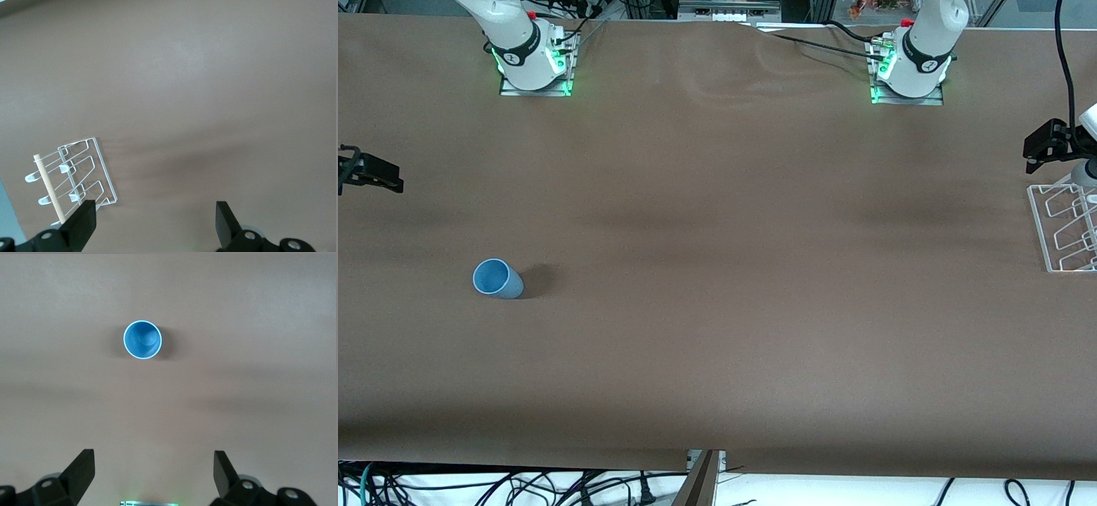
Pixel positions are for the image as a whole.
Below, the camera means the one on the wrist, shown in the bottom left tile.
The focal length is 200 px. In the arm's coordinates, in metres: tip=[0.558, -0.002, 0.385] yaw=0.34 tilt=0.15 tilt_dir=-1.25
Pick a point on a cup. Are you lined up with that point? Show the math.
Cup: pixel (143, 339)
Spot straight below the gripper: (164, 365)
Offset right in the picture ≈ -0.053 m
Offset up in the picture ≈ 0.067 m
Picture right, in the arm's axes = (cos(yaw), sin(yaw)) = (cos(0.34), sin(0.34)) = (0.943, 0.333)
Picture up, in the arm's axes = (-sin(yaw), cos(yaw)) = (-0.333, 0.943)
Move = offset right × picture right + offset up × picture up = -0.053 × (0.943, 0.333) + 0.067 × (-0.333, 0.943) = (-0.072, 0.046) m
Target = tip + move = (0.558, -0.002) + (-0.072, 0.046) = (0.486, 0.044) m
Distance to move = √((-0.072)² + 0.046²) = 0.085 m
Lined up (within 0.02 m)? 0.085 ≥ 0.02, so no
